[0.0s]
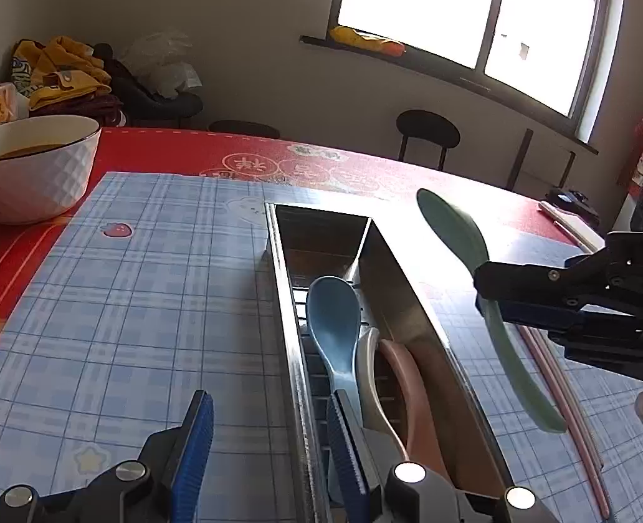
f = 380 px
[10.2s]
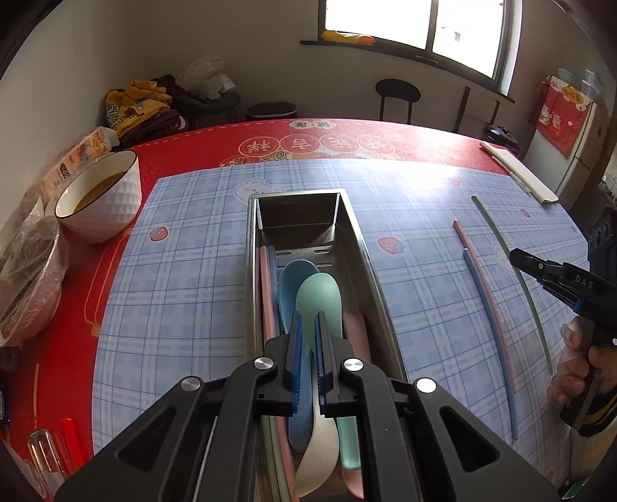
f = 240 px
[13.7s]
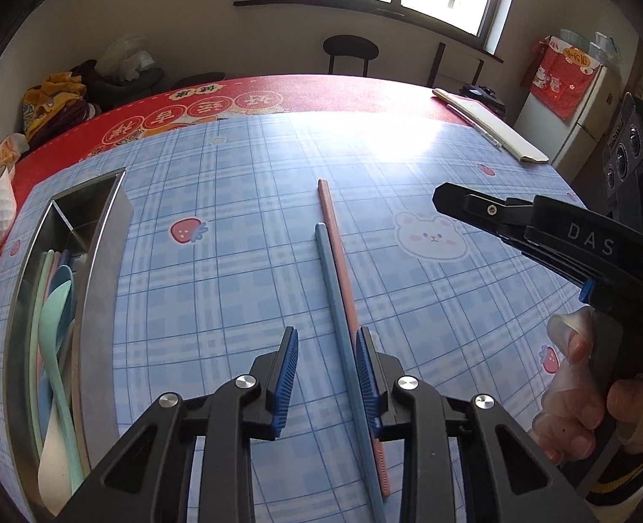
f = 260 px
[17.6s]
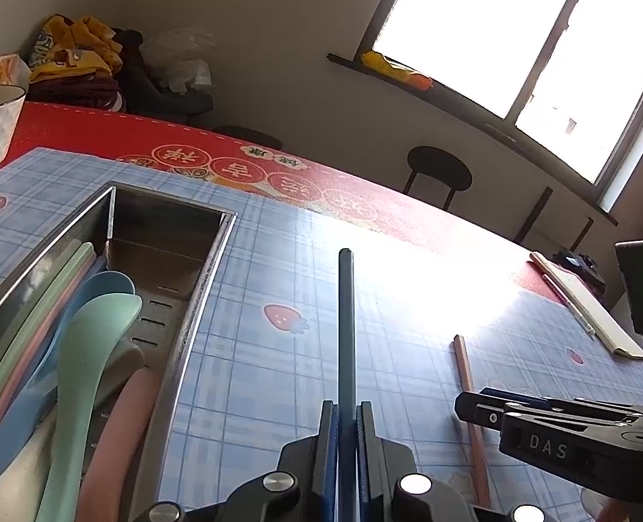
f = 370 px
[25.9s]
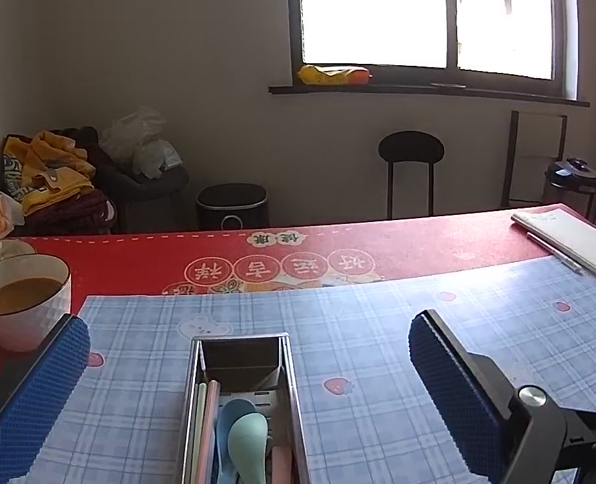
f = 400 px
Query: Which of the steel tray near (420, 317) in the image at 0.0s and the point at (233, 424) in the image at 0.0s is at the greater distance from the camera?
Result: Looks like the steel tray near (420, 317) in the image at 0.0s.
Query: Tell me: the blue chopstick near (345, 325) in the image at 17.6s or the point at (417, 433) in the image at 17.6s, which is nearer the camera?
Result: It's the blue chopstick near (345, 325) in the image at 17.6s.
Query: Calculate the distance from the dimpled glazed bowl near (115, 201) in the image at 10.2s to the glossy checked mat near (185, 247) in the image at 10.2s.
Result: Somewhere around 113 mm.
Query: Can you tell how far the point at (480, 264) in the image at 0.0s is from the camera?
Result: Roughly 181 mm from the viewpoint.
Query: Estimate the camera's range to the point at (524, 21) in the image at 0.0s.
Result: It's roughly 1331 mm from the lens.
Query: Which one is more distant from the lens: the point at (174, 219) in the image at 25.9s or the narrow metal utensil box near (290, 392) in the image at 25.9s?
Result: It would be the point at (174, 219) in the image at 25.9s.
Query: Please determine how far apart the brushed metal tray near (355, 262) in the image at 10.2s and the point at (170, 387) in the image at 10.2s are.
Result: They're about 187 mm apart.
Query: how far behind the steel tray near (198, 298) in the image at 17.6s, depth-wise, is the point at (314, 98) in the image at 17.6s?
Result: by 1008 mm
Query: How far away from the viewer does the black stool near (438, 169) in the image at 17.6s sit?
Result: The camera is 1233 mm from the black stool near (438, 169) in the image at 17.6s.
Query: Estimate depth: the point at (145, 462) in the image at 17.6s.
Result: Estimated at 88 mm.
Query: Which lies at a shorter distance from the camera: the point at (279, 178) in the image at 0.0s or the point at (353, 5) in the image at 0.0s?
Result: Looks like the point at (279, 178) in the image at 0.0s.
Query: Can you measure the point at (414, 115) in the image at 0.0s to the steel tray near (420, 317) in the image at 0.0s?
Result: They're about 1236 mm apart.
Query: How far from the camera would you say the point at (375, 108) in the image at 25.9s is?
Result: 1369 mm from the camera.
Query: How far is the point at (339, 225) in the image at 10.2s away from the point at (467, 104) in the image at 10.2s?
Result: I get 1600 mm.
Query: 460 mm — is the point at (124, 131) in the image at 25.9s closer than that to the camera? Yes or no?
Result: No
